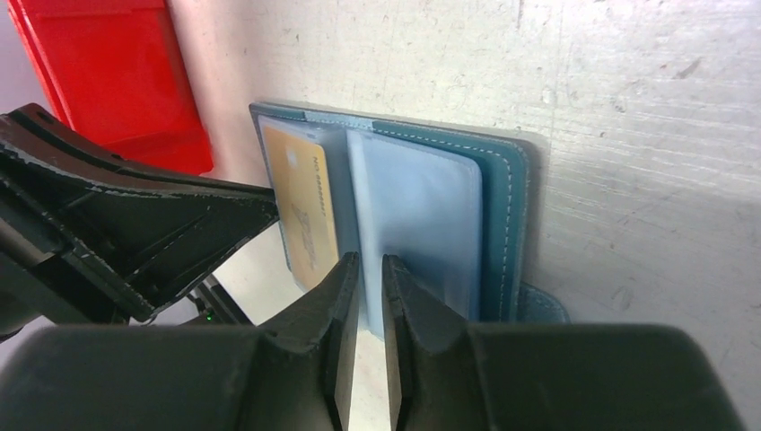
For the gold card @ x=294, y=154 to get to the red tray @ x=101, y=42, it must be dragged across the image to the left.
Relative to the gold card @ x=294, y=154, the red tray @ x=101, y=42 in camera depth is farther.
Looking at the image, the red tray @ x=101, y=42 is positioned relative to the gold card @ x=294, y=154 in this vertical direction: up.
